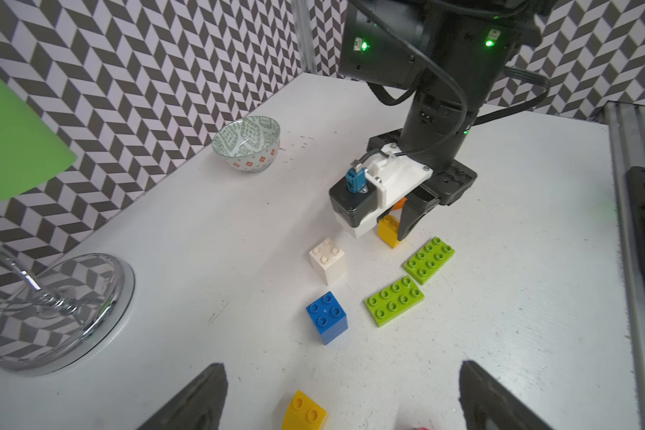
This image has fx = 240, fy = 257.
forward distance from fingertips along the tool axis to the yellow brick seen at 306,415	6 cm
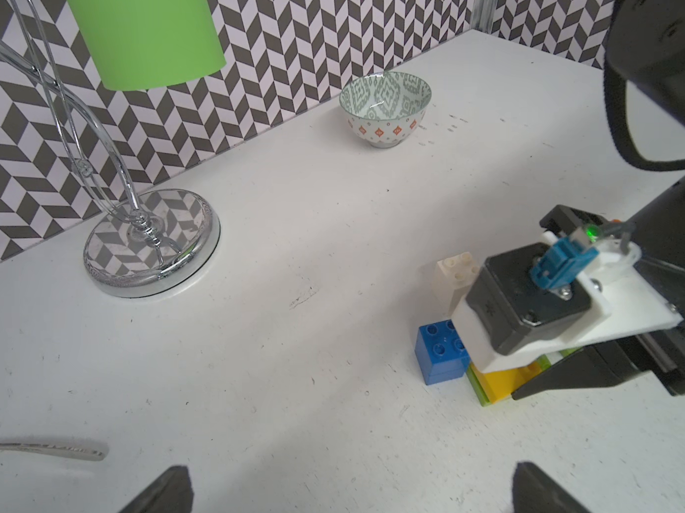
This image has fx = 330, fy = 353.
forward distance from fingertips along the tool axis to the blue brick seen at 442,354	13 cm
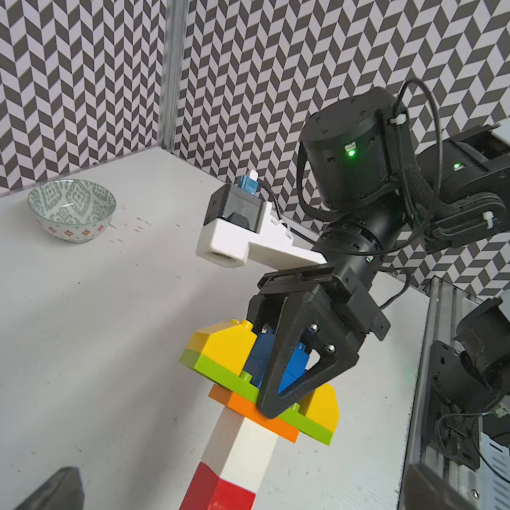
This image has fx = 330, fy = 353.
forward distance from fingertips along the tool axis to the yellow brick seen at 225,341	12 cm
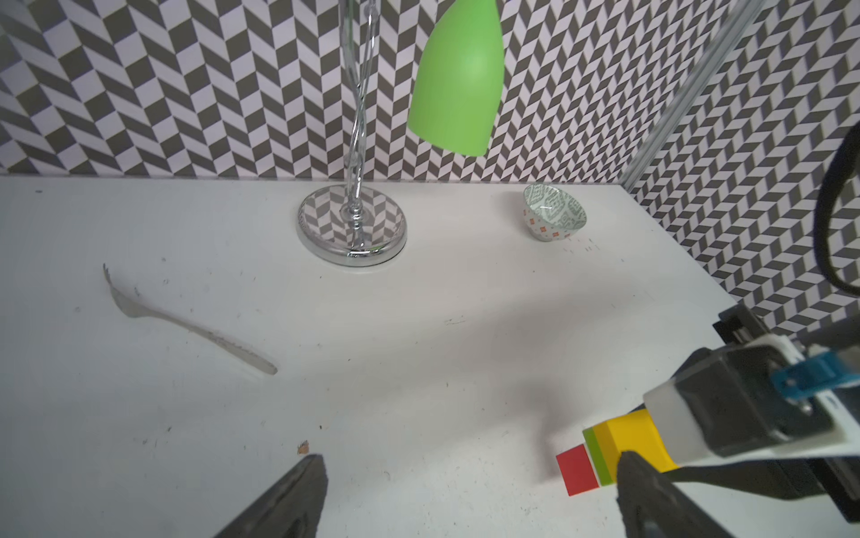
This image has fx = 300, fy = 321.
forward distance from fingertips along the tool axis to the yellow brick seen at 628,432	7 cm
